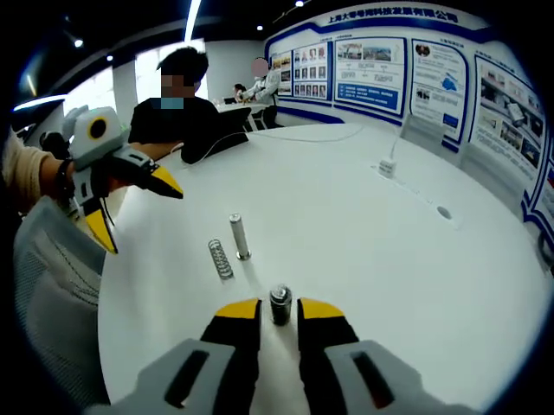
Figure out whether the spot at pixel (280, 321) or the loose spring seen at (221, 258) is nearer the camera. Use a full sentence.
Comparing how far the loose spring seen at (221, 258) and the spot at pixel (280, 321) are from the camera, the nearer is the spot at pixel (280, 321).
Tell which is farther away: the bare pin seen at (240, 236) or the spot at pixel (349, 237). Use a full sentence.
In terms of distance to the camera, between the bare pin seen at (240, 236) and the spot at pixel (349, 237) the larger belongs to the spot at pixel (349, 237).
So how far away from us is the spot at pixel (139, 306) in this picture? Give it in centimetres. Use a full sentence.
In camera coordinates, the spot at pixel (139, 306) has a depth of 13.8cm.
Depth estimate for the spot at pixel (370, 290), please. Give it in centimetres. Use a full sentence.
In camera coordinates, the spot at pixel (370, 290) has a depth of 16.1cm.
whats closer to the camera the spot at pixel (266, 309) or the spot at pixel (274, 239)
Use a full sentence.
Checking the spot at pixel (266, 309) against the spot at pixel (274, 239), the one with less depth is the spot at pixel (266, 309).
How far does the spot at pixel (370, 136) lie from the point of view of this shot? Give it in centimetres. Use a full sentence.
From where the picture was taken, the spot at pixel (370, 136) is about 69.6cm away.
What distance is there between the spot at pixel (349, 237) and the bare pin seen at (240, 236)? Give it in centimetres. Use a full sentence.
The vector from the spot at pixel (349, 237) to the bare pin seen at (240, 236) has a length of 13.7cm.
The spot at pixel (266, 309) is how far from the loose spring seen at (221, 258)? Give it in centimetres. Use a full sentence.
The real-world distance between the loose spring seen at (221, 258) and the spot at pixel (266, 309) is approximately 7.5cm.
